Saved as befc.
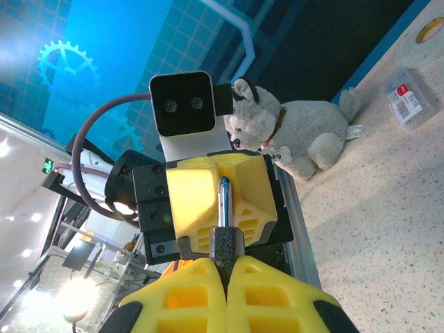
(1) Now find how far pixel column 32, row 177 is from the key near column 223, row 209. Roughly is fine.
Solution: roughly 4.9 m
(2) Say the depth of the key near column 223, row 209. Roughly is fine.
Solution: 0.1 m or so.
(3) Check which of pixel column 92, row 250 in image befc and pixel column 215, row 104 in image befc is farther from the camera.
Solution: Pixel column 92, row 250 in image befc, I'd say.
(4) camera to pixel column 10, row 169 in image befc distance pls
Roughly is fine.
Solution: The camera is 3.9 m from pixel column 10, row 169 in image befc.
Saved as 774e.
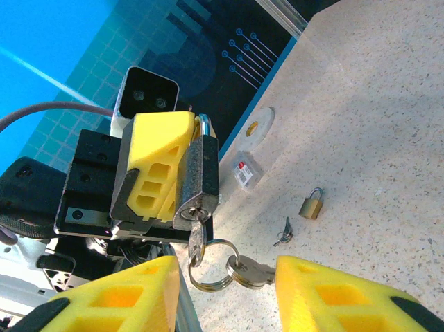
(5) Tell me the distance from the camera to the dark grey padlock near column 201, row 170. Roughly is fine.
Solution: Approximately 0.1 m.
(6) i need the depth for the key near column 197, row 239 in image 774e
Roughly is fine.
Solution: The key near column 197, row 239 in image 774e sits about 0.1 m away.
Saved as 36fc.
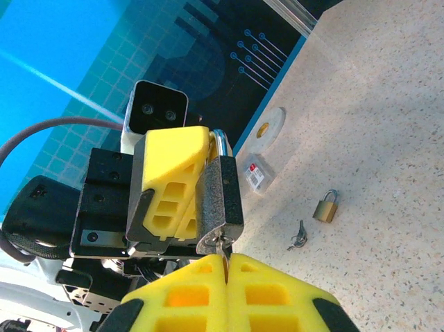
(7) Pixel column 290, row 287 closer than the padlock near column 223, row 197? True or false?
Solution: True
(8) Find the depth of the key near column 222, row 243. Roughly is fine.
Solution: The camera is 0.1 m from the key near column 222, row 243.
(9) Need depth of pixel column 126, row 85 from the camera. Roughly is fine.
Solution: Around 0.7 m.
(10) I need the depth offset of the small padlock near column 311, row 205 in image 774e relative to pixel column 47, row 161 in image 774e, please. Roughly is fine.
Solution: My estimate is -0.3 m.
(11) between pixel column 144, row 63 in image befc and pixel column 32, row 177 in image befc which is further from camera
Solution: My answer is pixel column 32, row 177 in image befc.
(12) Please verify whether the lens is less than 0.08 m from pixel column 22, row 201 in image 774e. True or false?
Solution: False
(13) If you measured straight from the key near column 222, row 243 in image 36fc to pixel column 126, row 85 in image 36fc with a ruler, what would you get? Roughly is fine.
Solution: Roughly 0.7 m.
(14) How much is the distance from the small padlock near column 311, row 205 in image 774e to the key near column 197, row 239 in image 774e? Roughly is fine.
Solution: About 0.3 m apart.
